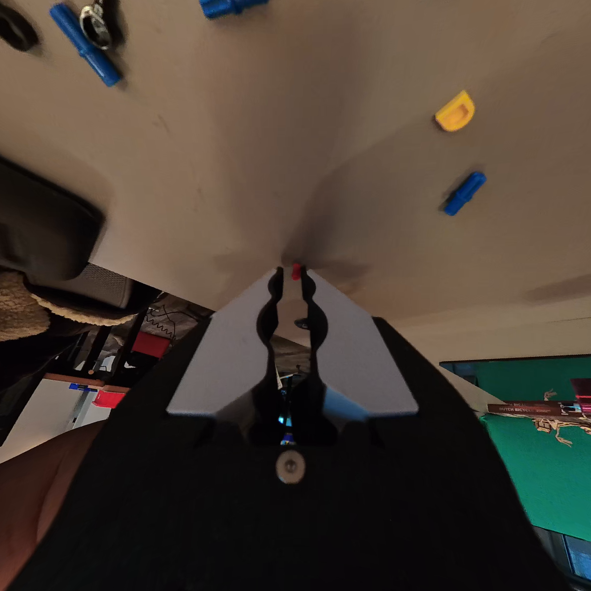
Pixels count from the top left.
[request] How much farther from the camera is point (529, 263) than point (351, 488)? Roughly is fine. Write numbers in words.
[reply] eighty millimetres
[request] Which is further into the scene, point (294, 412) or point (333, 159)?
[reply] point (294, 412)
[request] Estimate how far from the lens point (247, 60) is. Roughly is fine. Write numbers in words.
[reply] sixty-seven millimetres
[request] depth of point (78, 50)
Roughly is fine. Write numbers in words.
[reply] sixty-six millimetres
